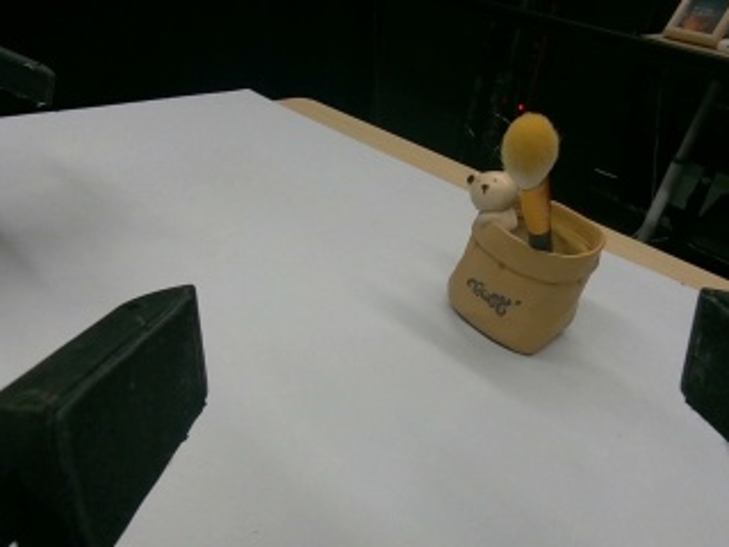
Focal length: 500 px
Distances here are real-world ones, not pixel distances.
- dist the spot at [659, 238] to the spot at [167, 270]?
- 178.5 centimeters
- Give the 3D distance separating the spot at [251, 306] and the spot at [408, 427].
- 13.2 centimeters
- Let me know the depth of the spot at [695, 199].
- 102.4 centimeters
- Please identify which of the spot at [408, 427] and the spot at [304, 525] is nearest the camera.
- the spot at [304, 525]
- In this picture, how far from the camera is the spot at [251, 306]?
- 32.7 centimeters
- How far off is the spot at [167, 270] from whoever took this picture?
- 35.1 centimeters
